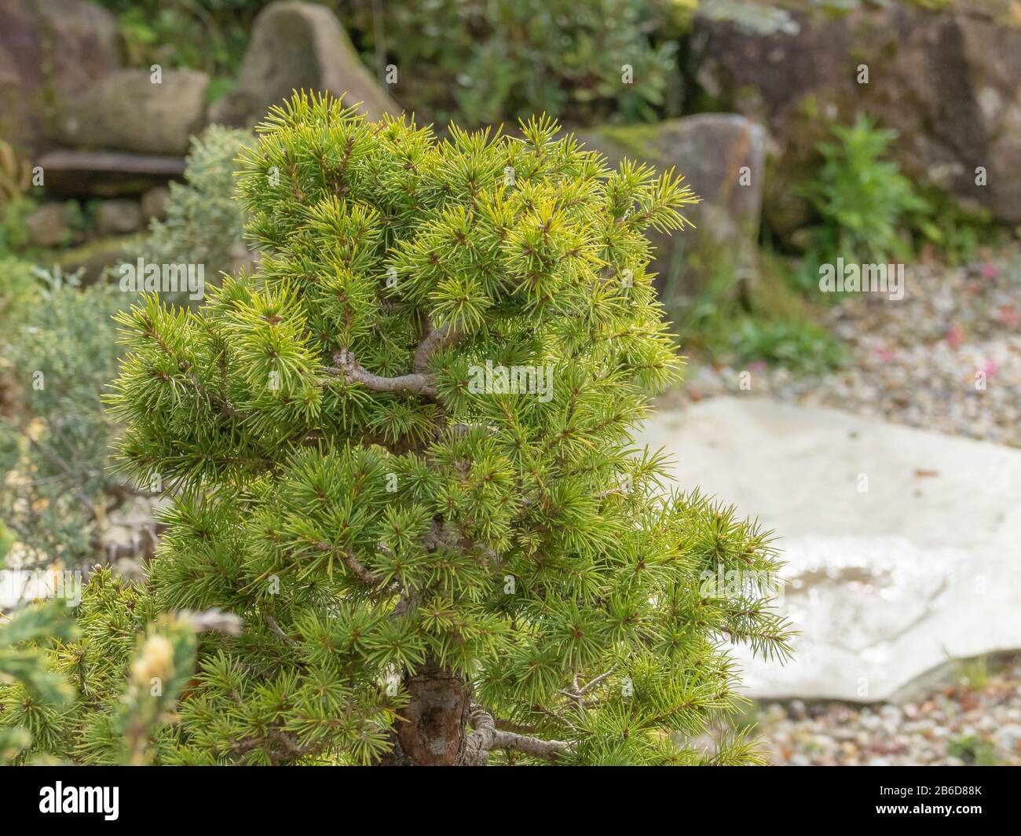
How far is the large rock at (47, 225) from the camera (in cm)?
637.5
